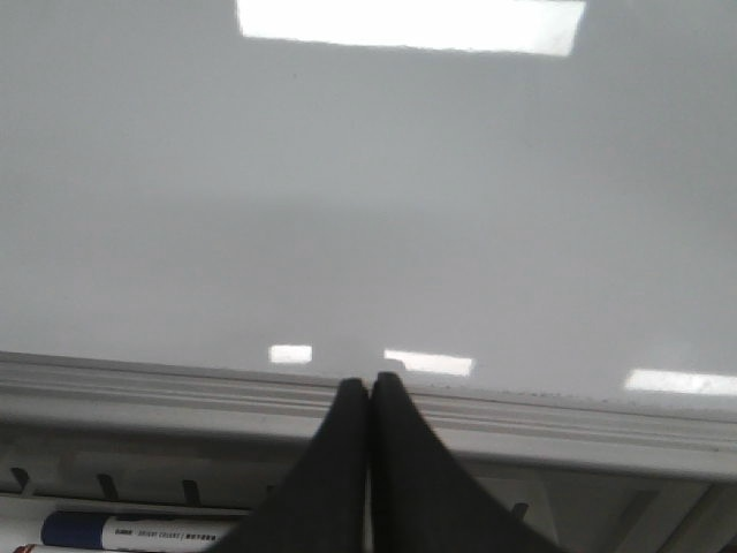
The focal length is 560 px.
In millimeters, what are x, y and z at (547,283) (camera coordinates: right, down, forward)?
(57, 6, 185)

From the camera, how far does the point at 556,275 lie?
0.185m

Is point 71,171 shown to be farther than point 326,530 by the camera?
Yes

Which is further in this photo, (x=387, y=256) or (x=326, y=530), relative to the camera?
(x=387, y=256)

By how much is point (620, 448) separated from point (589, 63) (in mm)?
122

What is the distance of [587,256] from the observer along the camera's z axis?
0.609ft

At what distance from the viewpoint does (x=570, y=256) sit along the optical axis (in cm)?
18.5

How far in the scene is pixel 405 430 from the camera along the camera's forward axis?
0.295 feet

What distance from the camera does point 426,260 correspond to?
0.183 meters

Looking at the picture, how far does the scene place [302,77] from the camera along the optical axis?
0.603 feet

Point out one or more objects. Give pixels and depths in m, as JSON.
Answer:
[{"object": "edge strip", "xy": [576, 421], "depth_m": 0.168}]

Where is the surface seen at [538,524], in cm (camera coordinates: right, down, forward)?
(7.1, 11.1, 24.4)

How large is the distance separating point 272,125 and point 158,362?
8.2 centimetres

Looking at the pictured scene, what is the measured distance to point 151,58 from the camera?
0.594 ft

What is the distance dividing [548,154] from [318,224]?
79mm

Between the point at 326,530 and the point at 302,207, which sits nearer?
the point at 326,530

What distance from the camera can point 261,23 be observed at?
18.3 centimetres

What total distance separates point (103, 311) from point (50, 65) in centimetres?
7.9
